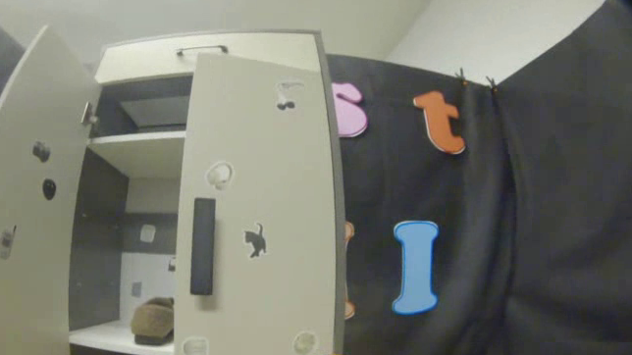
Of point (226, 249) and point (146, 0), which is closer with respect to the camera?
point (226, 249)

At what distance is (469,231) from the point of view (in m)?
0.96

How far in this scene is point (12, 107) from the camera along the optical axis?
28.9 centimetres

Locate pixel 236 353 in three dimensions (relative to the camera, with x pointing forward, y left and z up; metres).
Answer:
(0.372, 0.104, -0.283)

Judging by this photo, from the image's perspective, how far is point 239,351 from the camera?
14.80 inches

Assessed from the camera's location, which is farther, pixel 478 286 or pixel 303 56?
pixel 478 286

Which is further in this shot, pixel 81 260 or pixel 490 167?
pixel 490 167

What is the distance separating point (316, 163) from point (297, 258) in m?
0.19

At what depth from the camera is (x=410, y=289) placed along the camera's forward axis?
876 mm

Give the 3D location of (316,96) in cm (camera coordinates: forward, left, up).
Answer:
(58.6, -0.7, 17.5)

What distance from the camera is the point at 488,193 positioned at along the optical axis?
1008 mm

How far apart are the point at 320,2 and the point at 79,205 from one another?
1953mm

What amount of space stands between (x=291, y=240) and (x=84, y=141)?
477mm

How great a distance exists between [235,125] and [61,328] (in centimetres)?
52.1

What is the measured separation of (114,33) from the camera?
1654 mm

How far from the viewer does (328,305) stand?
1.520ft

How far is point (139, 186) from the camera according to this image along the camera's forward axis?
779 mm
